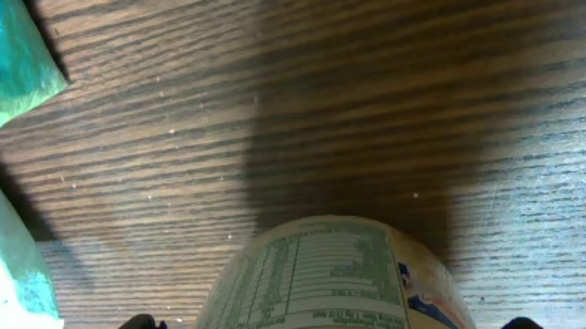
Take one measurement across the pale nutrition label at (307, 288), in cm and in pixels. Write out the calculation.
Real size ≈ 3.7 cm
Opposite edges: (208, 306), (397, 272)
Size in the image = √((397 − 208)² + (306 − 272)²) = 192 px
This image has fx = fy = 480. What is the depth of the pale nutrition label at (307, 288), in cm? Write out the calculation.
Distance = focal length × real size / size in the image = 480 × 3.7 / 192 = 9.2 cm
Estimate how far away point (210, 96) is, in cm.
11.9
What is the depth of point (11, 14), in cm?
10.8
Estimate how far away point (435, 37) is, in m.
0.10
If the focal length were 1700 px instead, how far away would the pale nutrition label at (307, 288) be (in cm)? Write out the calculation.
Distance = focal length × real size / size in the image = 1700 × 3.7 / 192 = 32.8 cm
